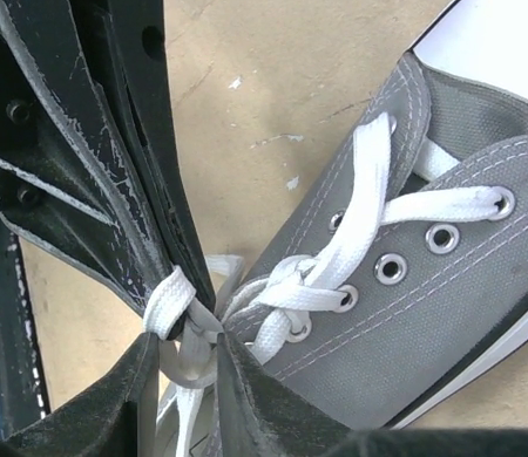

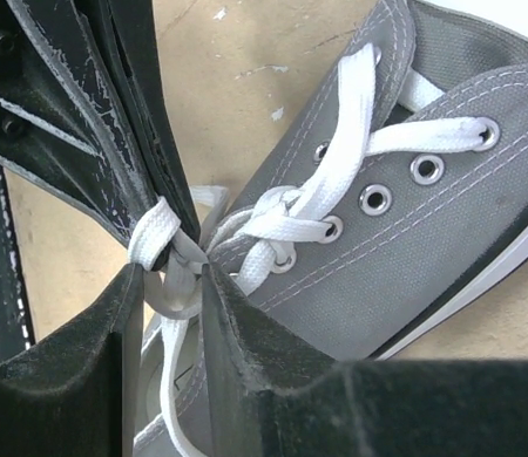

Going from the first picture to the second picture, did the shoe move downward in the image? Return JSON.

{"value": "no"}

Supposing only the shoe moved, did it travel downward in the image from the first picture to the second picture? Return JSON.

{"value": "no"}

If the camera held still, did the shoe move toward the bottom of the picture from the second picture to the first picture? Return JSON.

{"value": "yes"}

